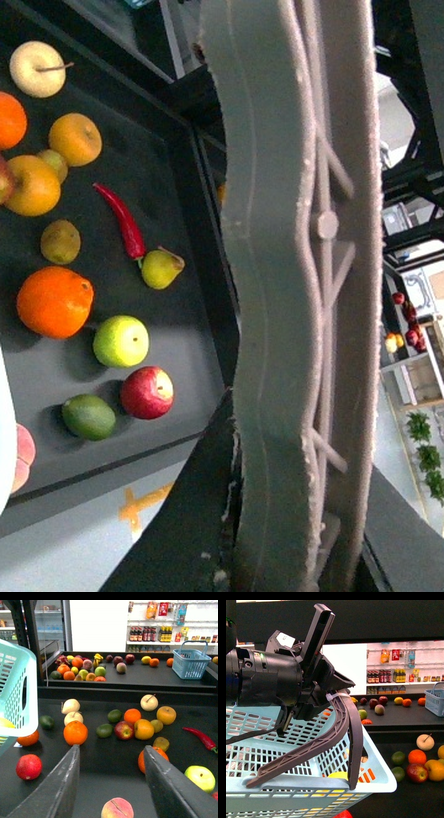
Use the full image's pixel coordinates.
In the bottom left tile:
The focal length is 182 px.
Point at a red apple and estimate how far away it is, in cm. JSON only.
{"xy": [123, 730], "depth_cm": 74.0}
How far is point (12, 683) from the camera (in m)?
0.54
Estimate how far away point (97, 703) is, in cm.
103.4
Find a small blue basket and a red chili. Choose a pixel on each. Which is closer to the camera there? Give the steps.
Small blue basket: at (191, 661), depth ≈ 138.9 cm
Red chili: at (199, 736), depth ≈ 76.0 cm
Depths: 76.0 < 138.9
Closer: red chili
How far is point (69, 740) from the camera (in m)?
0.71
